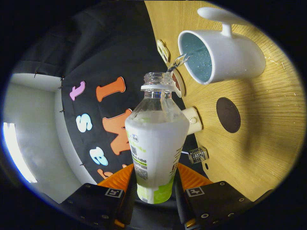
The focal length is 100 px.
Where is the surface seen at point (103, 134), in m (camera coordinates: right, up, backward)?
(-0.466, -0.201, -0.881)

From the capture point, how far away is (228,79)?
69 millimetres

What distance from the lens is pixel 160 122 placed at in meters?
0.076

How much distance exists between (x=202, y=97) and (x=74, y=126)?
4.387 ft

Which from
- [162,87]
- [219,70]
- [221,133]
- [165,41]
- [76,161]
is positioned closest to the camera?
[219,70]

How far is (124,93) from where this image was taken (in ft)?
2.719

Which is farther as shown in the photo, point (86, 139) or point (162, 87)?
point (86, 139)

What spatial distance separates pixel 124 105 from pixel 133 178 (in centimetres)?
77.3

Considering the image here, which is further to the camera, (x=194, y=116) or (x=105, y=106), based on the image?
(x=105, y=106)

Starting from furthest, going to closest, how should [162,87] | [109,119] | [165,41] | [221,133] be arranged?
1. [109,119]
2. [165,41]
3. [221,133]
4. [162,87]

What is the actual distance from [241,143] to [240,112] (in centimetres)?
7.8

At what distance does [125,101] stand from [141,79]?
0.811ft

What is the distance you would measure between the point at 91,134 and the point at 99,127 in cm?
15.7

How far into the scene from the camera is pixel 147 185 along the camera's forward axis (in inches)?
3.75

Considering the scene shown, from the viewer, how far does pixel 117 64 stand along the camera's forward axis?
85.5cm

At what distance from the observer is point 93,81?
91.5 cm

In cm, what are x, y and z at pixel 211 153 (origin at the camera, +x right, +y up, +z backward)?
(26.0, -19.7, -39.2)

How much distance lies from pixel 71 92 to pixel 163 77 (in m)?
1.459

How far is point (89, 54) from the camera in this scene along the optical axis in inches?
37.64

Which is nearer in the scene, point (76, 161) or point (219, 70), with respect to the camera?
point (219, 70)

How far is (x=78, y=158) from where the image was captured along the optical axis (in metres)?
1.142

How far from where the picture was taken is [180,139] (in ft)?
0.274

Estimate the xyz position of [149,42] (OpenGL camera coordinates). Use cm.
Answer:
(-4.7, 83.1, -79.7)
